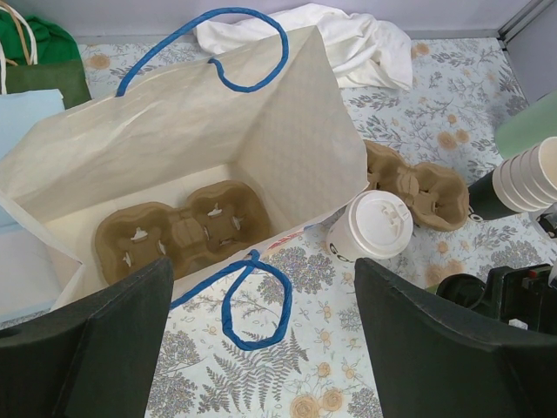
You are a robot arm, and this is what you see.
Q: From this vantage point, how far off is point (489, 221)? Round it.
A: 0.67m
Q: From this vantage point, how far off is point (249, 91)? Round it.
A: 0.32m
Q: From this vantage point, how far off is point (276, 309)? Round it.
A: 0.52m
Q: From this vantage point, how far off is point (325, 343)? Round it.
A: 0.52m
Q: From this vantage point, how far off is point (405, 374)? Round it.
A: 0.10m
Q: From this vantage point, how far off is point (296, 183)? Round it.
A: 0.42m
